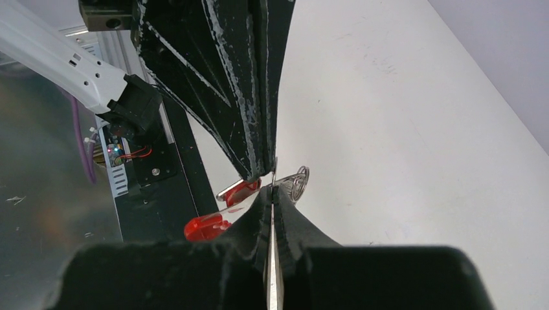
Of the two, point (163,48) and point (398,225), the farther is point (398,225).
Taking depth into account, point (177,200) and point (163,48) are 412 mm apart.
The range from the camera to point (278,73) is 122 mm.
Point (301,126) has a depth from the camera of 577 mm.
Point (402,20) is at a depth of 719 mm.
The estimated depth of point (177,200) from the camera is 499 mm.
